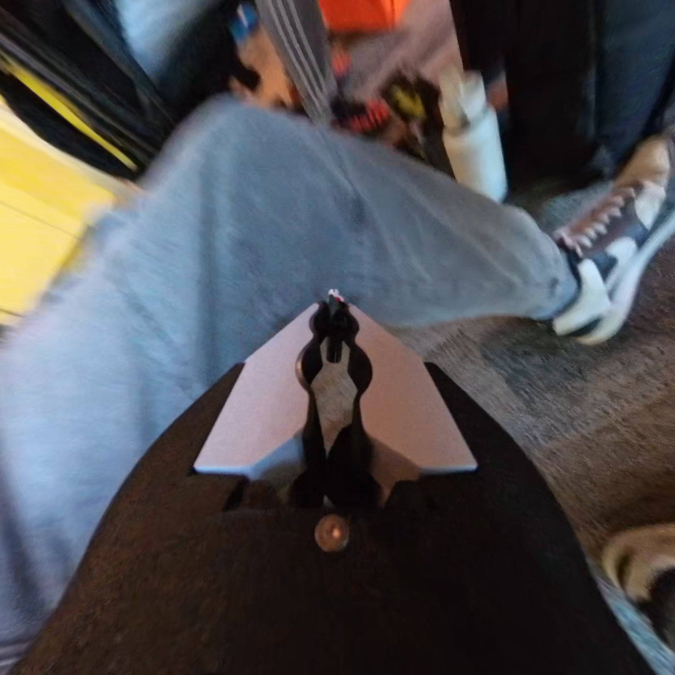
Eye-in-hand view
Query: Range to the spot at 584,69 (cm)?
Result: Estimated at 38.7 cm.
Query: Is it the small black pin at pixel 333,343 or the shoe at pixel 613,255 that's closer to the camera?
Result: I'd say the small black pin.
Query: So how far away from us is the spot at 514,293 in this picture (cm)?
Result: Estimated at 20.4 cm.
Query: Does the spot at 338,549 lie farther from the camera than the spot at 139,410? Return a boolean.
Result: false
